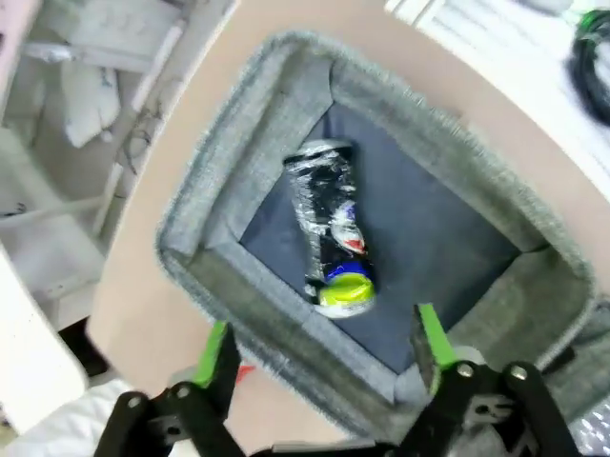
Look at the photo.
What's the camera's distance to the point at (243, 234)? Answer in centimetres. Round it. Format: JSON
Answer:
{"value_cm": 32}
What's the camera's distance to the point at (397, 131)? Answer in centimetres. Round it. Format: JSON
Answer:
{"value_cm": 26}
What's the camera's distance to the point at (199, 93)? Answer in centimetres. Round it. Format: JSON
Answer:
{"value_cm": 32}
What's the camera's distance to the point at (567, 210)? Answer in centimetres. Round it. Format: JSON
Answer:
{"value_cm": 23}
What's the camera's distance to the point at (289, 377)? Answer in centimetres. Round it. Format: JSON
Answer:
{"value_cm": 26}
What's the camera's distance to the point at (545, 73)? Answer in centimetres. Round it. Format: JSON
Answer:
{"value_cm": 32}
